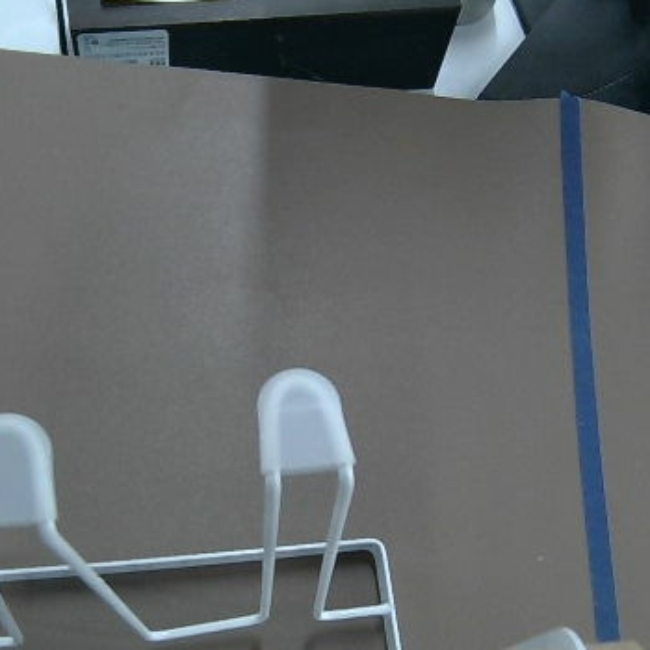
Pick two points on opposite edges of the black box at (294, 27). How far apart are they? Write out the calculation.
Physical span ≈ 22.1 cm
Endpoints: (71, 27), (452, 27)
Span in pixels = 452 − 71 = 381 px
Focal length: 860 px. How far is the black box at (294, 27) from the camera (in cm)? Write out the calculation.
Distance = focal length × physical span ÷ span in pixels = 860 × 22.1 ÷ 381 = 49.9 cm
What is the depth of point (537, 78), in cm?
52.9
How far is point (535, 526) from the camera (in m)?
0.356
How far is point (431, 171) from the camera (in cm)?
41.5
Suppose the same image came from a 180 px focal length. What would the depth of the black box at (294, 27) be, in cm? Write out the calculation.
Distance = focal length × physical span ÷ span in pixels = 180 × 22.1 ÷ 381 = 10.4 cm
